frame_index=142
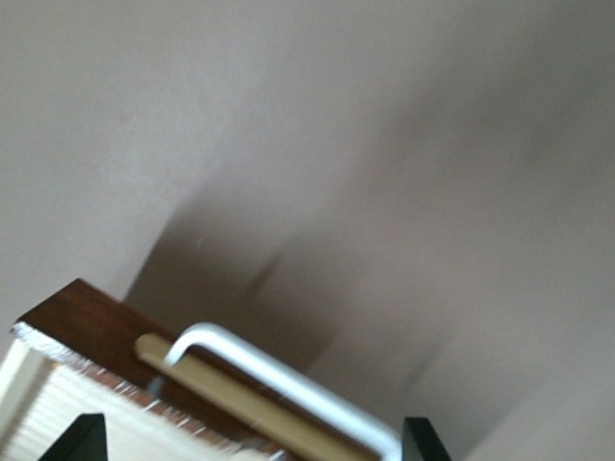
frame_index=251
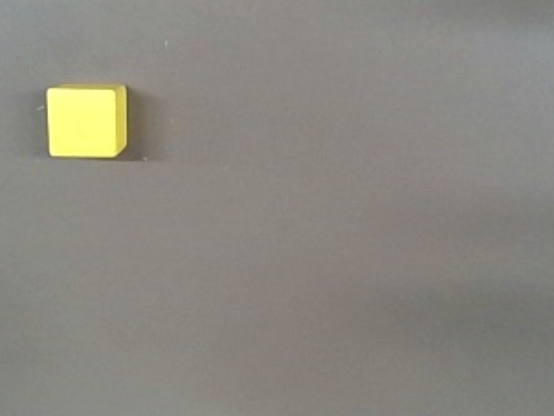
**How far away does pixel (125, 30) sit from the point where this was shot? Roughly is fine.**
Pixel (125, 30) sits about 54 centimeters away.

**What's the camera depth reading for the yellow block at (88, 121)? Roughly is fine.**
Somewhere near 50 centimeters.

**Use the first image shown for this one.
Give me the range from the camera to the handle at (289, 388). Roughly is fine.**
It's about 30 centimeters away.

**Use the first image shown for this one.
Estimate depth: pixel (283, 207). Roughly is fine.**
The depth is 42 centimeters.

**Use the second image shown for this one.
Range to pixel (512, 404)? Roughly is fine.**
Estimated at 63 centimeters.

